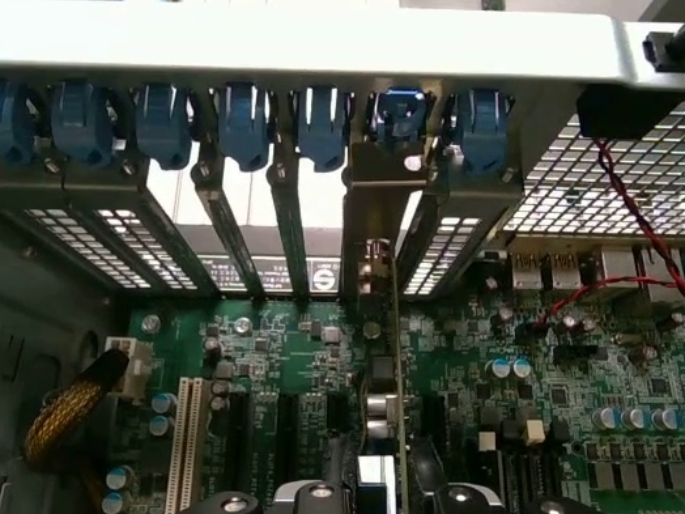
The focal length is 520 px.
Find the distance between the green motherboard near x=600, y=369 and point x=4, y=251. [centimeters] My estimate is 24 cm.
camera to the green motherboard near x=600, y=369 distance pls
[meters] 0.23 m or so.
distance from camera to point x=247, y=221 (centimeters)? The camera is 26 cm from point x=247, y=221.
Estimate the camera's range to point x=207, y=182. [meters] Close to 0.14 m.
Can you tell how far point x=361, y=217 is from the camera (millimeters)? 153 mm.
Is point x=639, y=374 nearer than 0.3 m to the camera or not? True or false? true
